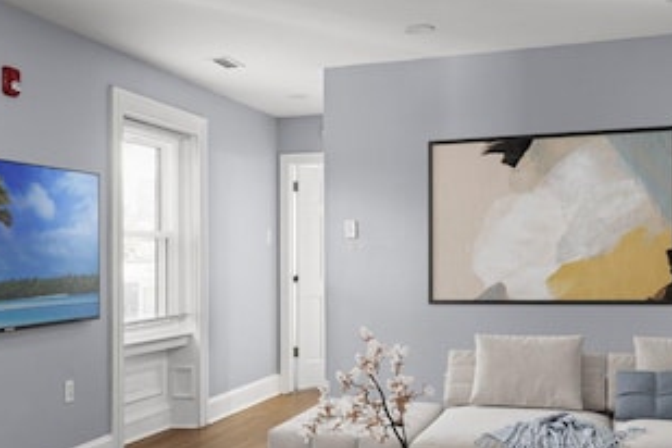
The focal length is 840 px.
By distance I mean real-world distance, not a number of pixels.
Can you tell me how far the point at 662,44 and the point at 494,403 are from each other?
2303 mm

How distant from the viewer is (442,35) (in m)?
4.91

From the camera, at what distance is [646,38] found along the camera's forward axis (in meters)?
5.03

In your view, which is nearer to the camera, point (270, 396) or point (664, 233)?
point (664, 233)

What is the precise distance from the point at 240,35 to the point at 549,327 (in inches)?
99.2

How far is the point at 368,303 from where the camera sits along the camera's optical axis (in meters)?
5.55

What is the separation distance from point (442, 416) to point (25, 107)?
2.73 meters

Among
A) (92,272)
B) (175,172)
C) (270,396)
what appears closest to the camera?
(92,272)

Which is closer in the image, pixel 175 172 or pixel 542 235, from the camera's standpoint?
pixel 542 235

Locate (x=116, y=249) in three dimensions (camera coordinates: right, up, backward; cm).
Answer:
(-133, -15, -507)

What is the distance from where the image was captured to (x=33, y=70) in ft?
14.6

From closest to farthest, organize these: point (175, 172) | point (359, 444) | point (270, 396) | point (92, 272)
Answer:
point (359, 444) < point (92, 272) < point (175, 172) < point (270, 396)

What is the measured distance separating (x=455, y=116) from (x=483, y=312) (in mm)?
1248

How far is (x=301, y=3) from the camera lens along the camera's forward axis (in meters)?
4.25

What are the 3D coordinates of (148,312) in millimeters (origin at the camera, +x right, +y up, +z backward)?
(-1345, -636, -6010)

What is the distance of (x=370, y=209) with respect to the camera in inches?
220

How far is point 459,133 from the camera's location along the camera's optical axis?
538 cm

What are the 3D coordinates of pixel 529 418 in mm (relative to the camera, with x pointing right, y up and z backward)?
(985, -994, -4277)

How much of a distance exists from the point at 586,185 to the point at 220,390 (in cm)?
322

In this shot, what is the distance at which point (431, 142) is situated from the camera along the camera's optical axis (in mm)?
5437

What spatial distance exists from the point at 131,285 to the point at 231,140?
5.18 feet

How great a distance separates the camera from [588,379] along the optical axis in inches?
184

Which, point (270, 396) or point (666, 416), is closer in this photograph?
point (666, 416)
